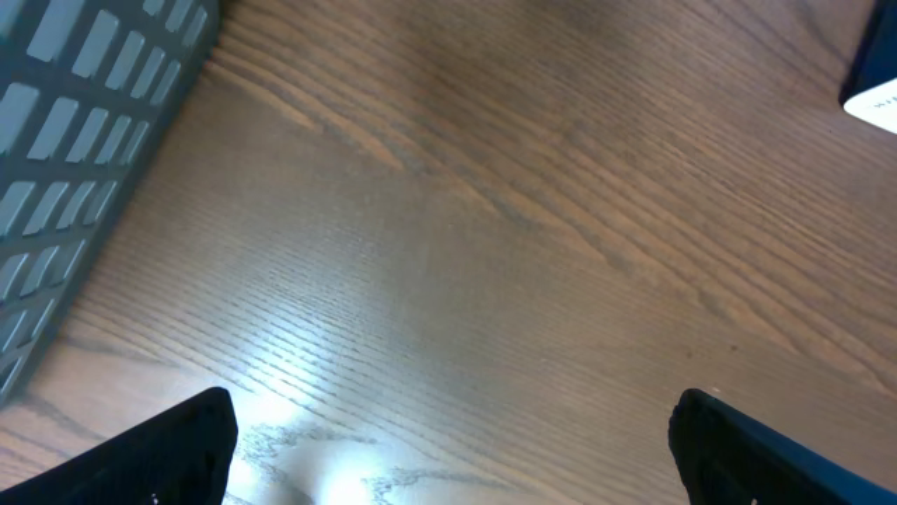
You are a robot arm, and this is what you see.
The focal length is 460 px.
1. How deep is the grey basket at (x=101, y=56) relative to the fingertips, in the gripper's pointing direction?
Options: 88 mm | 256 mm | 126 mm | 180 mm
126 mm
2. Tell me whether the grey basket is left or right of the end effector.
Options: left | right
left
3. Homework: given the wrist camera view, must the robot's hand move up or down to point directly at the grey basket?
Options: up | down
up
